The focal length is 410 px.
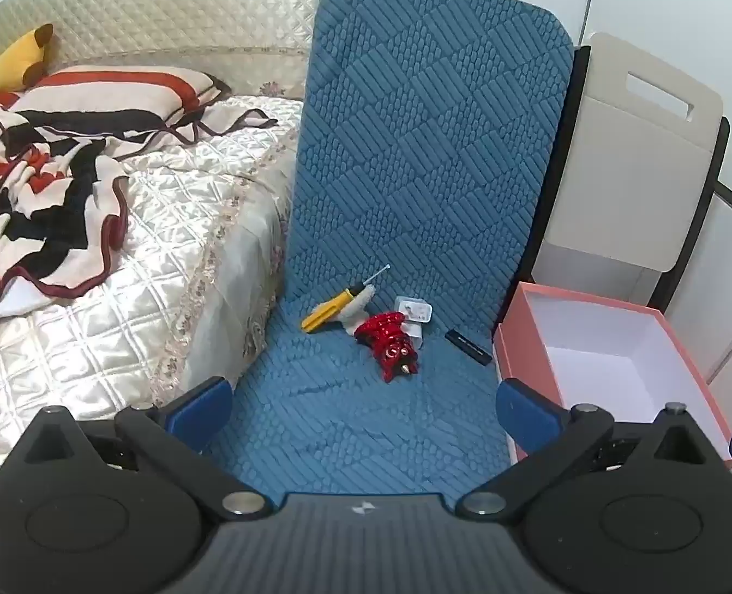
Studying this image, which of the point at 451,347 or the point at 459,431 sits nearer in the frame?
the point at 459,431

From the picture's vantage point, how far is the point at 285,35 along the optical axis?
1030 mm

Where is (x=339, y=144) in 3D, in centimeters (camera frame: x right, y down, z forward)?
(-3.7, -21.3, 54.3)

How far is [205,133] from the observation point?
2.538 ft

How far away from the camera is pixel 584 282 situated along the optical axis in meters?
1.100

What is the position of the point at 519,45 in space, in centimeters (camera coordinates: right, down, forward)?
(20.5, -33.3, 44.0)

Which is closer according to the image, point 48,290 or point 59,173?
point 48,290

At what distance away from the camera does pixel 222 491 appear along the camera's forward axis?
0.206 feet

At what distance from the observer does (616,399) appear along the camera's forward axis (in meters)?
0.577

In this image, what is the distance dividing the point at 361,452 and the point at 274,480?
0.110 m

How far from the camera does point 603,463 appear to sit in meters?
0.081

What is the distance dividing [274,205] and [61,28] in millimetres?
1270

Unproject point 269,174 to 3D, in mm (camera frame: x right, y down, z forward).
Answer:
(-167, -213, 673)

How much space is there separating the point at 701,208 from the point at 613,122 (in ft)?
0.836

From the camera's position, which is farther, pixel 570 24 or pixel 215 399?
pixel 570 24

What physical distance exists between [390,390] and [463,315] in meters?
0.196

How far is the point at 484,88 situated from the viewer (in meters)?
0.480

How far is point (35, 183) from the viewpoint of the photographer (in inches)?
20.74

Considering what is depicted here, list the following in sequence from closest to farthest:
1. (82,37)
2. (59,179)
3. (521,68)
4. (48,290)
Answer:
(48,290)
(521,68)
(59,179)
(82,37)

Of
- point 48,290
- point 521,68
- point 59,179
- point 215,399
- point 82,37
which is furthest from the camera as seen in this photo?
point 82,37

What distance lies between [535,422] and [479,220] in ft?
1.665

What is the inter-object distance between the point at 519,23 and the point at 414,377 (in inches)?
20.50

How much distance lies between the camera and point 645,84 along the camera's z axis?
17.64 inches
